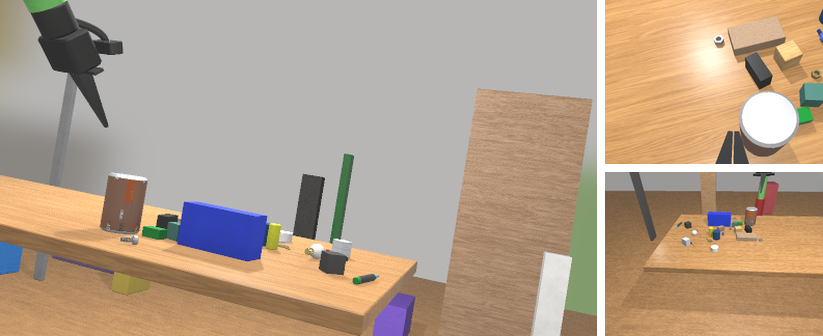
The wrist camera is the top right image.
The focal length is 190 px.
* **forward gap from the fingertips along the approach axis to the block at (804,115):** 0.177 meters
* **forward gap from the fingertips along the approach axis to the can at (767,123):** 0.086 meters
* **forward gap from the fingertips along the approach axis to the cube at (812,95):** 0.187 meters
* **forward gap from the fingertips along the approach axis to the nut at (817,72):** 0.247 meters
